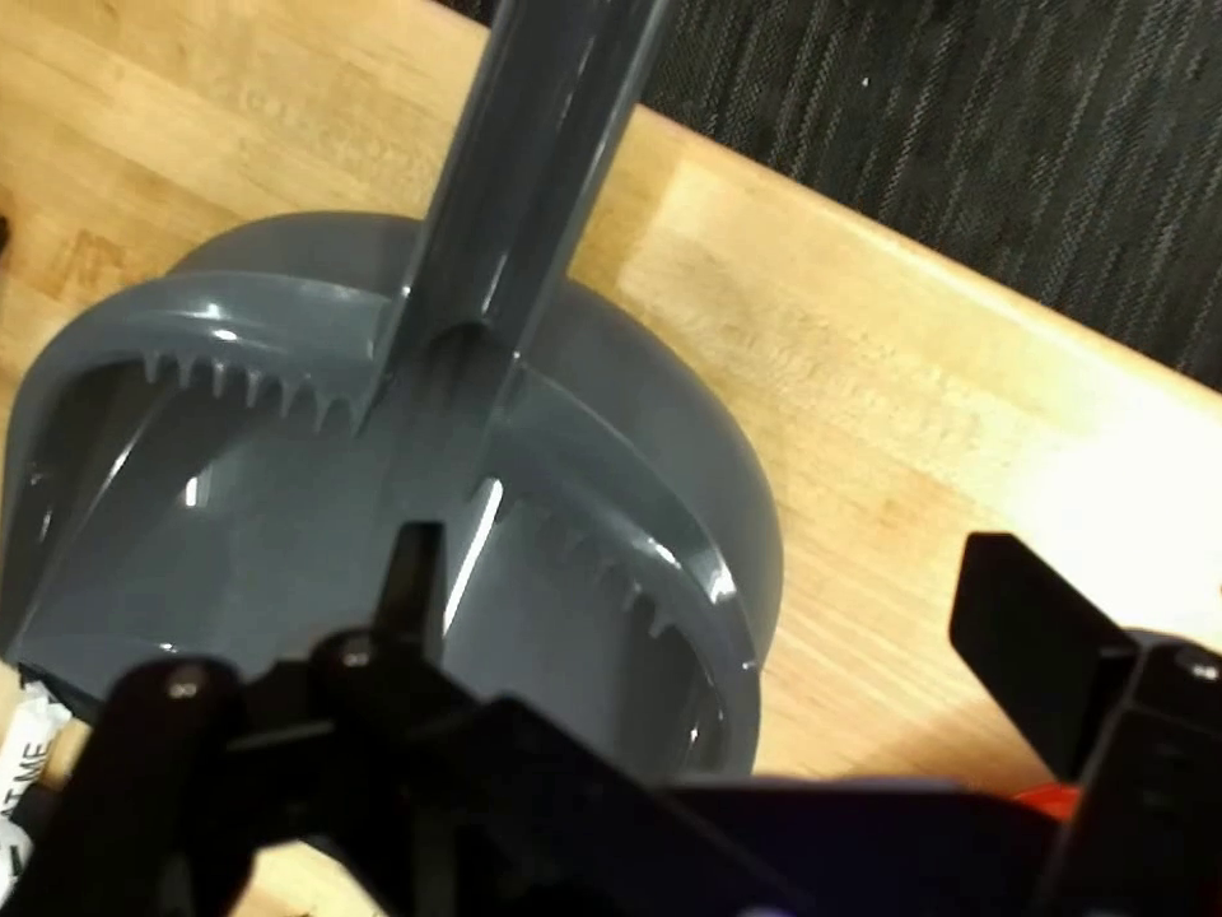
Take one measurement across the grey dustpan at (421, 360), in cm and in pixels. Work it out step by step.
Physical span ≈ 15.4 cm
Edges: (79, 318), (714, 396)
Apparent span = √((714 − 79)² + (396 − 318)²) = 640 px
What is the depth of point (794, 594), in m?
0.275
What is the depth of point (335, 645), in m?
0.113
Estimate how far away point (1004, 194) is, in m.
1.133
